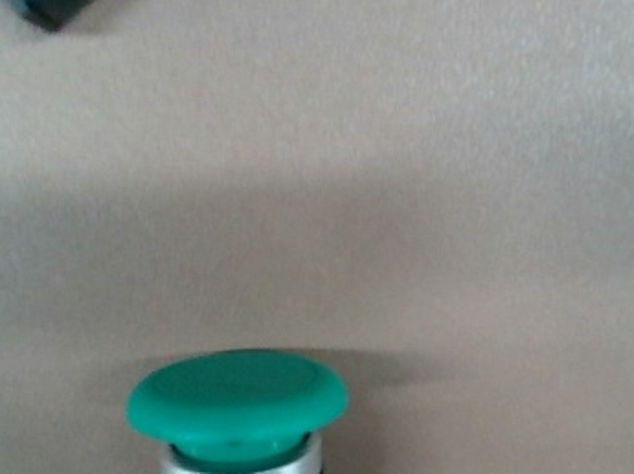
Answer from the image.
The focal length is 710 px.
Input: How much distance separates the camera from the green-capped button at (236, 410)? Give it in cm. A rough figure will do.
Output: 11 centimeters.
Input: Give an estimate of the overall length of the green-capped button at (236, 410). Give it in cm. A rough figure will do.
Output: 3 centimeters.
